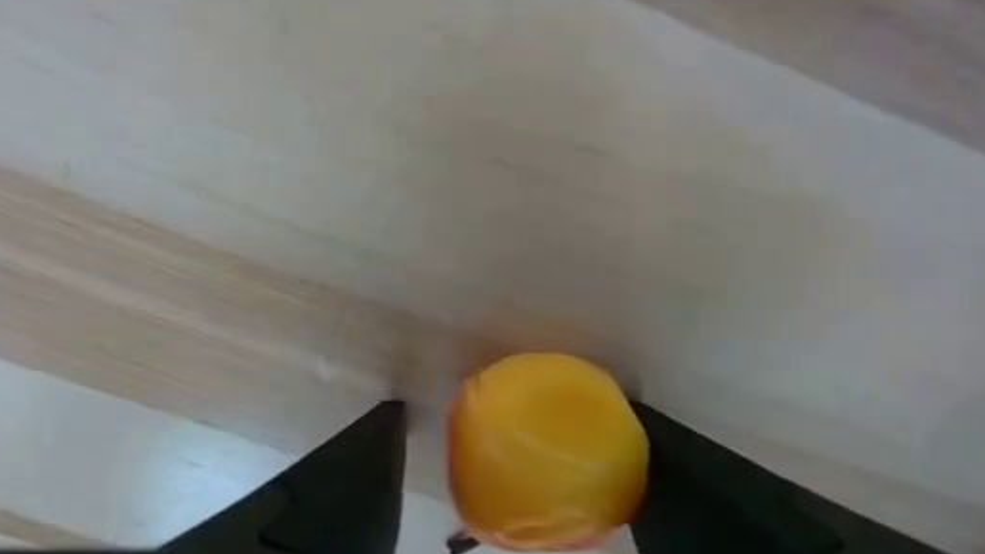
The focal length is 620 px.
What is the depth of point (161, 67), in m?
0.088
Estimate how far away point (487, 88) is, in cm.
8.8
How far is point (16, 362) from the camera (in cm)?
11.0
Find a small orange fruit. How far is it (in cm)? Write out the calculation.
Location: (544, 449)
Edges: (447, 453), (649, 453)
Span in pixels = 649 - 447 = 202 px
Physical span: about 3.0 cm
Distance from the camera = focal length * physical span / span in pixels = 620 * 3.0 / 202 = 9.2 cm
